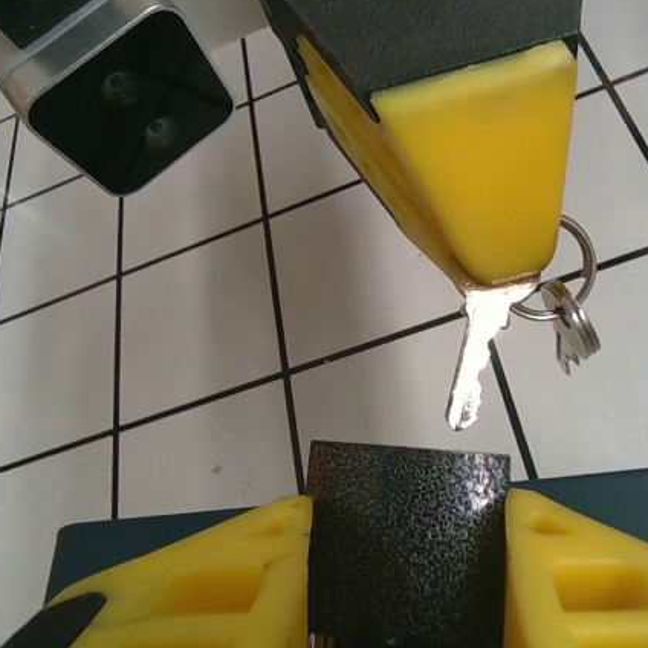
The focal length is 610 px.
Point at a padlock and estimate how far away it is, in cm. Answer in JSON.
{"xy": [408, 544], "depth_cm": 8.6}
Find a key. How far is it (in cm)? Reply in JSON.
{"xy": [471, 359], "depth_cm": 10.6}
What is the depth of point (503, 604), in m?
0.078
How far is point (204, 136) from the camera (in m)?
0.164
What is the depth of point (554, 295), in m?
0.115
